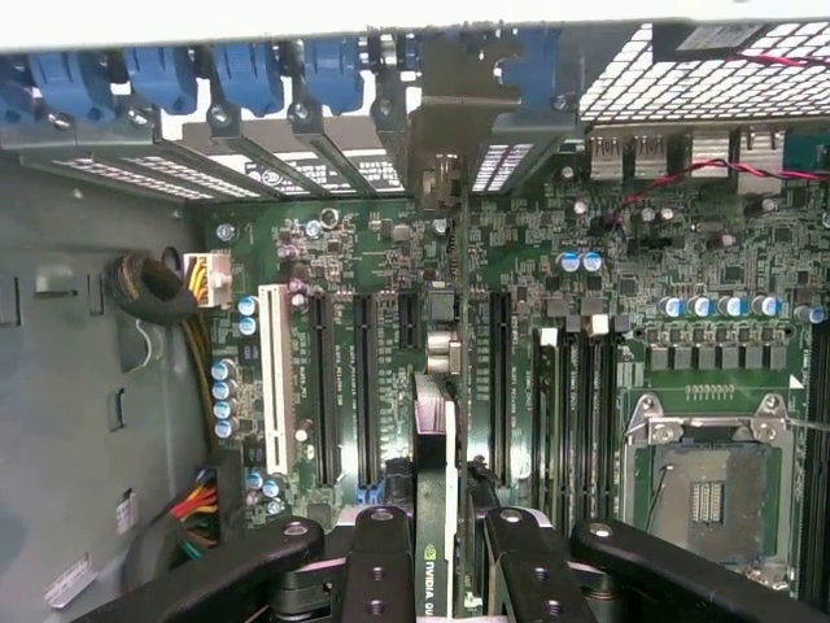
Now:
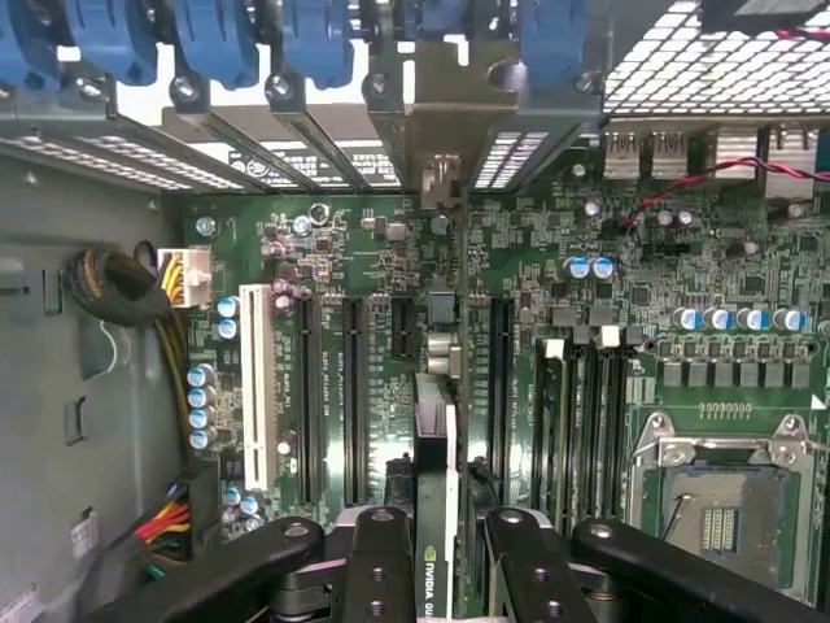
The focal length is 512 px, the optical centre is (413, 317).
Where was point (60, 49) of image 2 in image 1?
[113, 86]
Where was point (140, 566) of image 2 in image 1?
[177, 542]
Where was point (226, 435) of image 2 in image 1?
[247, 425]
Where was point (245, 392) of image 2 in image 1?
[265, 384]
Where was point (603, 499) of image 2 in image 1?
[598, 476]
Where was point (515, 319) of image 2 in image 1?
[513, 311]
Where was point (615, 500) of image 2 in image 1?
[609, 477]
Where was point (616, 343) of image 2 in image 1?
[605, 331]
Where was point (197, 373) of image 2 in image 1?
[220, 367]
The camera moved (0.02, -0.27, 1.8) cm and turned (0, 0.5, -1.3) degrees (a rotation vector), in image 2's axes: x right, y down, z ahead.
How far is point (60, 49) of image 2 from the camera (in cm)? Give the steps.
Same point in image 1: (113, 86)
Lens distortion: small
Corrected for the turn = (113, 86) rotated by (0, -0.5, 1.3) degrees = (112, 78)
Disparity in x = 112 - 60 = 52 px
Pixels from centre = 112 - 413 = -301 px
Depth = (focal length × move right - pixels from centre × move ahead) / disparity = (512 × 0.02 - (-301) × 1.8) / 52 = (10.24 - (-541.8)) / 52 = 552.04 / 52 = 10.6 cm
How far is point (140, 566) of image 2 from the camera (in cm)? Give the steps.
Same point in image 1: (177, 542)
Lens distortion: small
Corrected for the turn = (177, 542) rotated by (0, -0.5, 1.3) degrees = (166, 537)
Disparity in y = 537 - 566 = -29 px
Pixels from centre = 537 - 317 = 220 px
Depth = (focal length × move down - pixels from centre × move ahead) / disparity = (512 × (-0.27) - 220 × 1.8) / (-29) = (-138.24 - 396) / (-29) = -534.24 / (-29) = 18.4 cm
